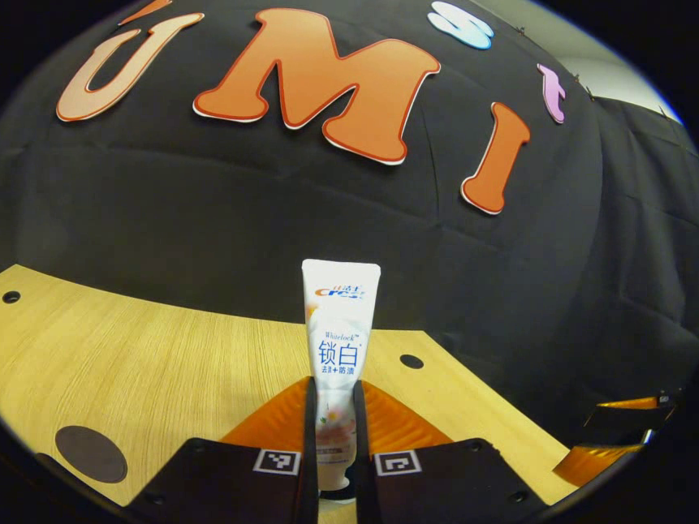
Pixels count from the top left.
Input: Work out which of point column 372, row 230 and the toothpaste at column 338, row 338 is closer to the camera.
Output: The toothpaste at column 338, row 338, I think.
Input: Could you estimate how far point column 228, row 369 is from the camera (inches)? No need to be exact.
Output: Depth: 14 inches.
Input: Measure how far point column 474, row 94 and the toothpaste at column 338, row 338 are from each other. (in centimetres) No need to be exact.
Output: Looks like 66 centimetres.
